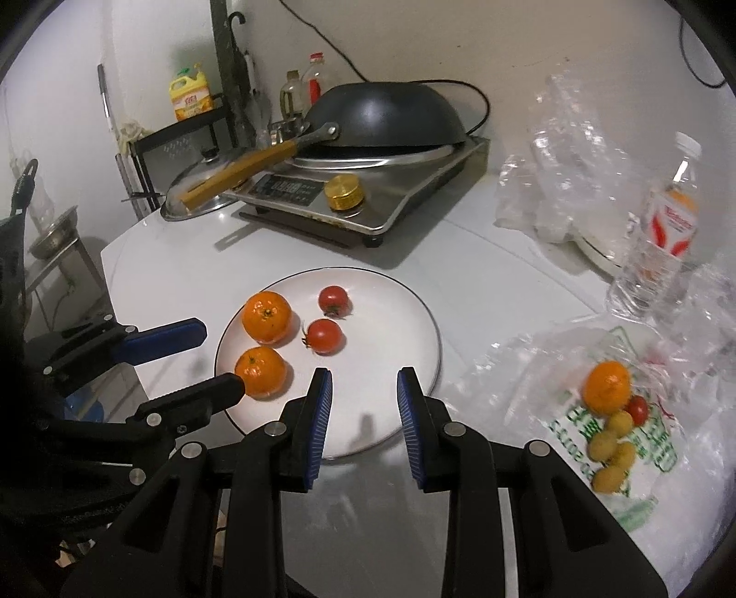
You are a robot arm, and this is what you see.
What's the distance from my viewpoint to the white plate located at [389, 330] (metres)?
0.239 m
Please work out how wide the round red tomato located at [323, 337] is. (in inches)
1.2 in
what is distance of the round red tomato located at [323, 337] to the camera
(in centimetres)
21.7 cm
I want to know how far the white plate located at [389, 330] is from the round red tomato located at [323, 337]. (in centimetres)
5.8 cm
